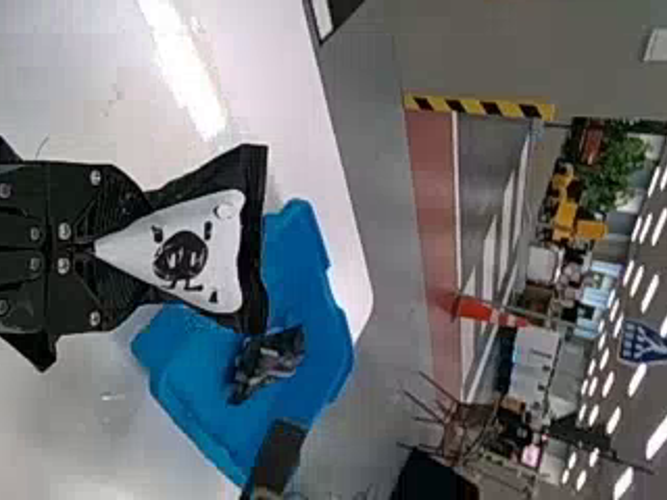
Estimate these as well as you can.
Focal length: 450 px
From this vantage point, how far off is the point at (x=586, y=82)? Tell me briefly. 218 centimetres from the camera.
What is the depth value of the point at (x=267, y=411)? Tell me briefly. Depth: 59 centimetres.
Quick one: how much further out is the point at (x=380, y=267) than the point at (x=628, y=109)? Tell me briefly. It's 84 centimetres deeper.
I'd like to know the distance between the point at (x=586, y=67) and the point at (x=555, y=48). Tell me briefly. It's about 16 centimetres.
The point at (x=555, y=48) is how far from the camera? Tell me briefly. Roughly 213 centimetres.
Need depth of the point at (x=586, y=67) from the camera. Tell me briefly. Close to 213 centimetres.
